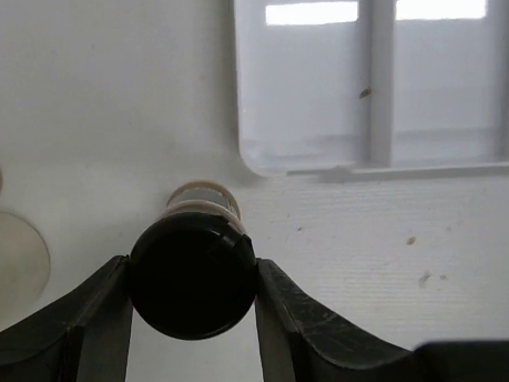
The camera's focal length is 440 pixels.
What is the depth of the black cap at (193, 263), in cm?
14.0
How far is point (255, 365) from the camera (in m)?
0.29
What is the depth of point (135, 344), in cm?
28.8
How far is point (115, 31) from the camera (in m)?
0.25
